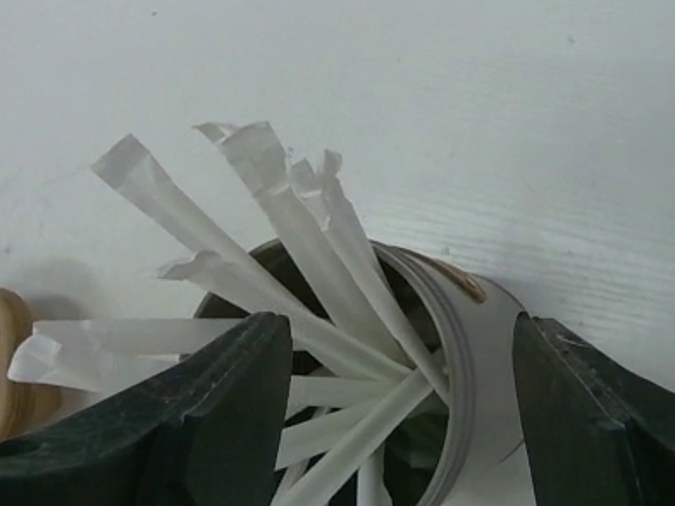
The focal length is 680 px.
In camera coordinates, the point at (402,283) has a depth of 22.8 centimeters.
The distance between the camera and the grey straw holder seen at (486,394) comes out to 22.4 centimeters.
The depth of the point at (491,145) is 36.3 centimeters.
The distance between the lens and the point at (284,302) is 22.3 centimeters.
